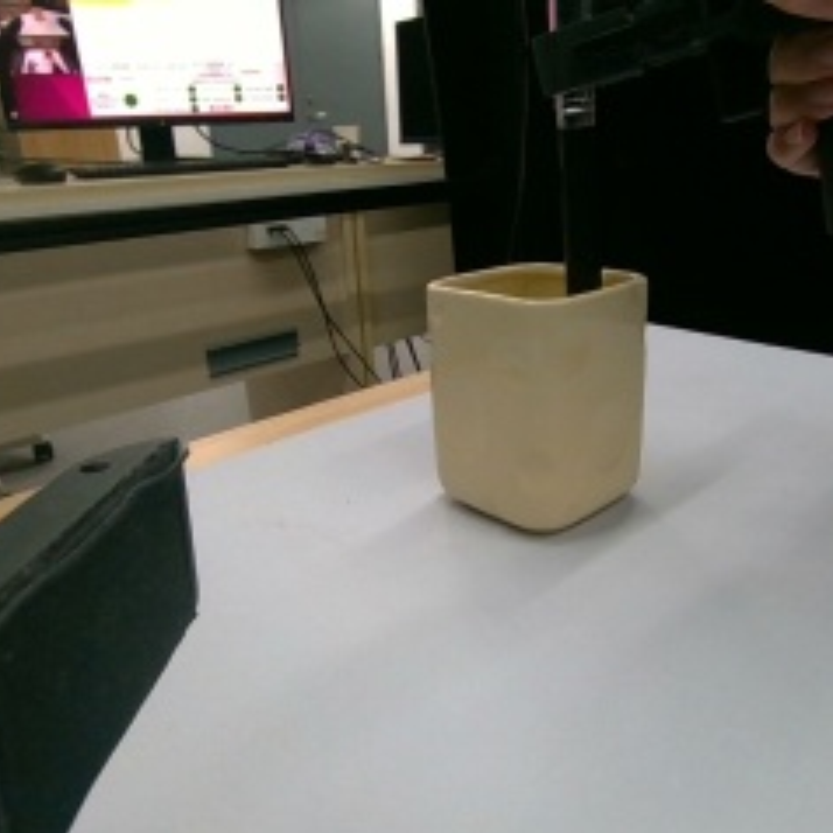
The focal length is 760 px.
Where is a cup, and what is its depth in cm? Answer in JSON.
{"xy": [537, 397], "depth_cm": 31.8}
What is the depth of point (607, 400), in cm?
33.8
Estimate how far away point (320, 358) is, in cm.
171.1
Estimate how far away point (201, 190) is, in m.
1.297
